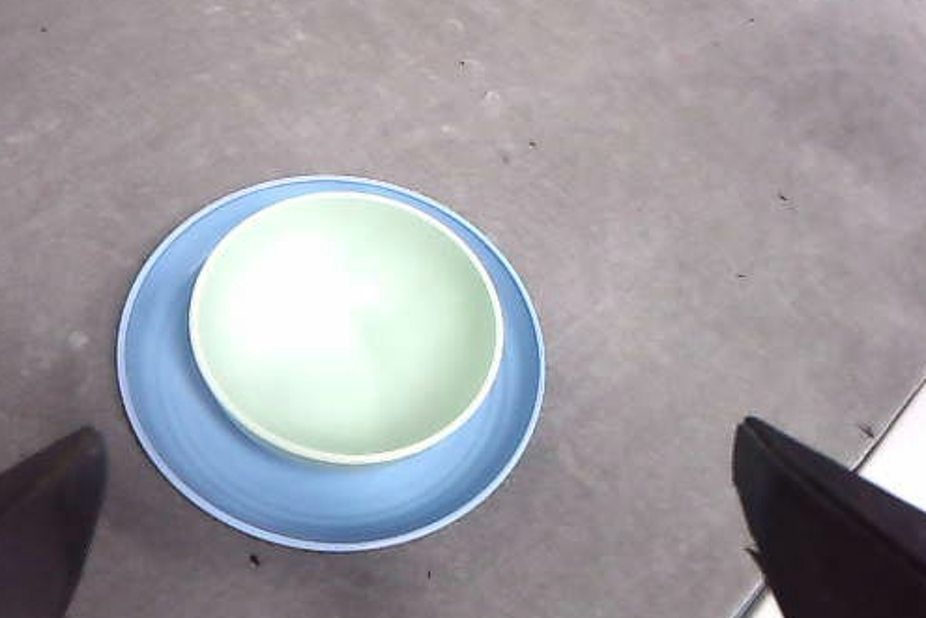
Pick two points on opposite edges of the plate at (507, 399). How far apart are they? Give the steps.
Physical span ~ 20.4 cm
Edges: (116, 364), (545, 364)
Span in pixels = 545 - 116 = 429 px
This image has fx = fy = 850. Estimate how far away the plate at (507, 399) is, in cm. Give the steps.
Depth = focal length * physical span / span in pixels = 850 * 20.4 / 429 = 40.4 cm
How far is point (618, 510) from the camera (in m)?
0.402
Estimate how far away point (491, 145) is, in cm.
53.2
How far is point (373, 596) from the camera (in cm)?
36.3
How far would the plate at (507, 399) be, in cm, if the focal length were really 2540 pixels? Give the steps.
Depth = focal length * physical span / span in pixels = 2540 * 20.4 / 429 = 120.8 cm
